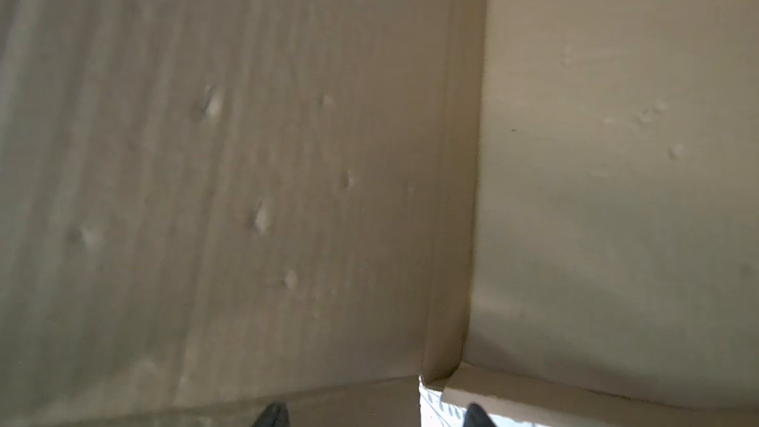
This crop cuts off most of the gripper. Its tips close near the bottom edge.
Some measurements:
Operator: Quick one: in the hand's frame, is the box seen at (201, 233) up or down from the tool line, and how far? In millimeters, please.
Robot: up 47 mm
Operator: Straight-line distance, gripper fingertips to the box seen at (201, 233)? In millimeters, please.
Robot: 64 mm
